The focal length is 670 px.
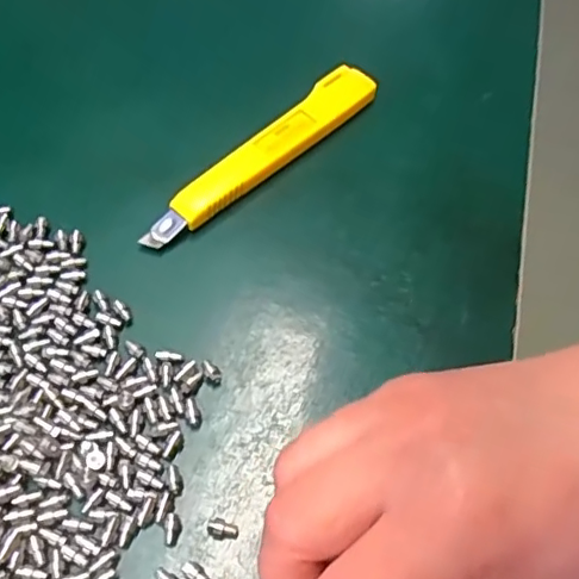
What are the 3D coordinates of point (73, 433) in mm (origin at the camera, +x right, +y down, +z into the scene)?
(-76, 50, 229)

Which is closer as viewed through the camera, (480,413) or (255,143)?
(480,413)

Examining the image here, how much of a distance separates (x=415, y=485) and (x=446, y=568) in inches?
0.80

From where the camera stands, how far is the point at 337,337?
25.6cm

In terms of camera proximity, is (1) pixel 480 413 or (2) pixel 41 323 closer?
(1) pixel 480 413

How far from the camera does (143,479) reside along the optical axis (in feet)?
0.73

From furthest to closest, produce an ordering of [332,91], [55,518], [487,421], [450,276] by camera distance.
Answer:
[332,91] > [450,276] > [55,518] > [487,421]

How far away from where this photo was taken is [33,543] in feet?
0.69

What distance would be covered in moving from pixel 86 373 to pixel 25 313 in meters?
0.04

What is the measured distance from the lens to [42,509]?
0.22 metres

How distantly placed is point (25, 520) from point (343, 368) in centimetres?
12.2

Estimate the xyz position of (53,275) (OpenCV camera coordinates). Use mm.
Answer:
(-94, -5, 264)

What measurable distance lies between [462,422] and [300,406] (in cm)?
8.1

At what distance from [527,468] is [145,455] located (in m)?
0.13

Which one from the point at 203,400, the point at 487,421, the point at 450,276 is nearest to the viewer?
the point at 487,421

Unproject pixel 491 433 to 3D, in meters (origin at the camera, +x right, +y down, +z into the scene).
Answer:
(0.052, 0.037, 0.173)

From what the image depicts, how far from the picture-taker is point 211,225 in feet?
0.94

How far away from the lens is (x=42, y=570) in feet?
0.68

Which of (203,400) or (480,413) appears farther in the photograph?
(203,400)

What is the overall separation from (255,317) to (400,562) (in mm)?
123

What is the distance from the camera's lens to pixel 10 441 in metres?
0.23

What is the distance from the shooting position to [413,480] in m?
0.17

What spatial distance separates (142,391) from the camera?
0.24 meters
